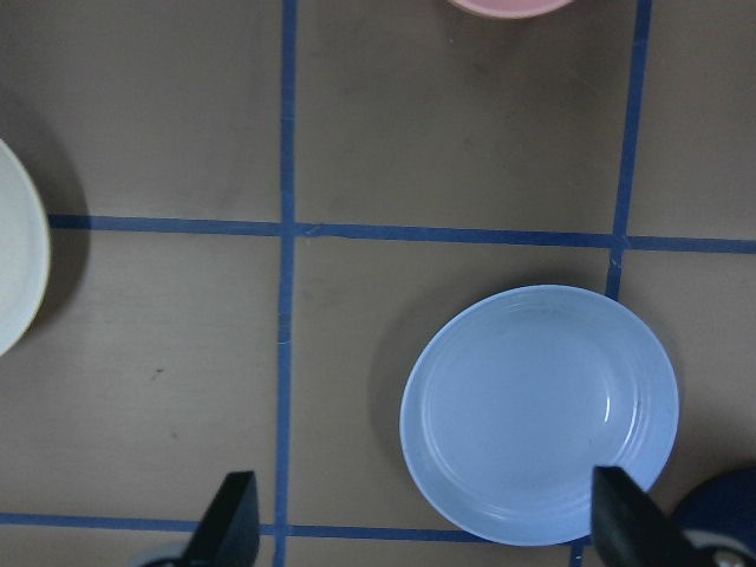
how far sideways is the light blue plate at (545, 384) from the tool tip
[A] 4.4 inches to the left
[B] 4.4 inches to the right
[B] 4.4 inches to the right
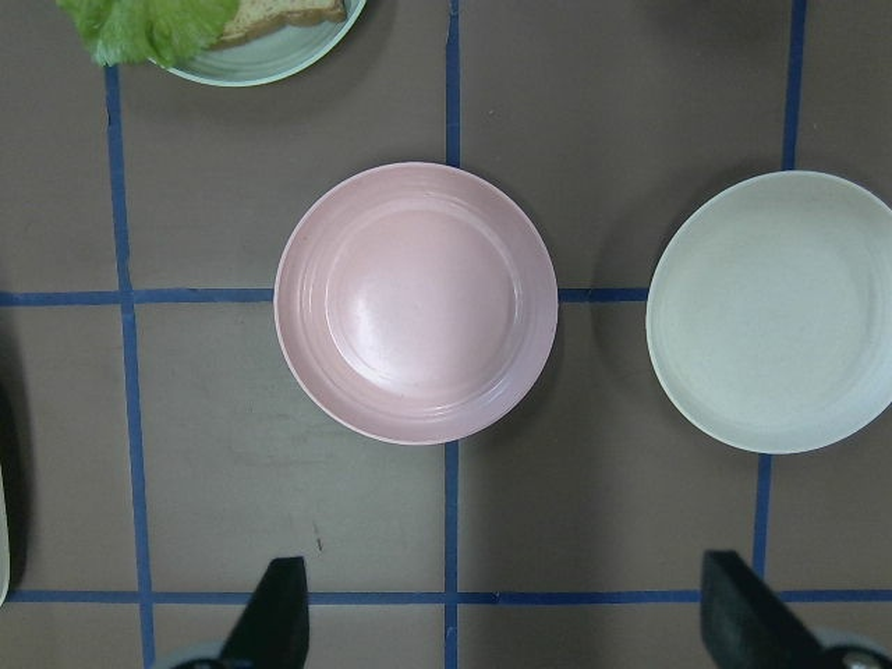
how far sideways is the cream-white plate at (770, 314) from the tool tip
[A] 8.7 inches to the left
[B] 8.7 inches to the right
[B] 8.7 inches to the right
